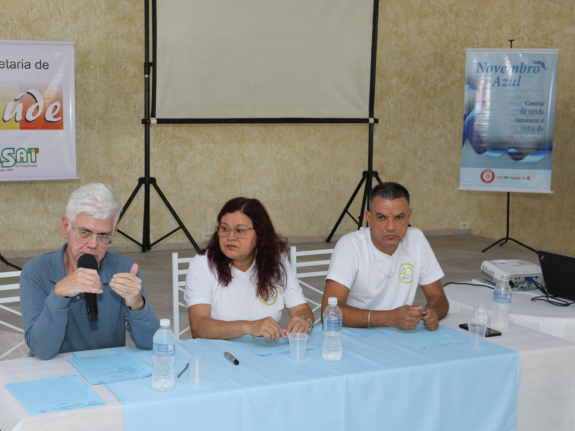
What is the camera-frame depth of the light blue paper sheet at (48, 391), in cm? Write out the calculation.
Opposite edges: (4, 384), (104, 402)
Physical size parallel to the image plane ≈ 26.0 cm
Size in pixels = sqrt((104 - 4)^2 + (402 - 384)^2) = 102 px
Focal length ≈ 610 px
Distance = focal length * physical size / size in pixels = 610 * 26.0 / 102 = 155.5 cm
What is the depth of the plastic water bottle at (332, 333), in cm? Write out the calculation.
Opposite edges: (332, 297), (332, 361)
Physical size parallel to the image plane ≈ 20.1 cm
Size in pixels = 361 - 297 = 64 px
Distance = focal length * physical size / size in pixels = 610 * 20.1 / 64 = 191.6 cm
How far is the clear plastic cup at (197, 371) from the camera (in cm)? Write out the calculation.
Opposite edges: (197, 355), (197, 386)
Physical size parallel to the image plane ≈ 8.3 cm
Size in pixels = 386 - 355 = 31 px
Distance = focal length * physical size / size in pixels = 610 * 8.3 / 31 = 163.3 cm
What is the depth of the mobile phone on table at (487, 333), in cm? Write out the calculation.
Opposite edges: (459, 326), (501, 334)
Physical size parallel to the image plane ≈ 15.0 cm
Size in pixels = sqrt((501 - 459)^2 + (334 - 326)^2) = 43 px
Distance = focal length * physical size / size in pixels = 610 * 15.0 / 43 = 212.8 cm
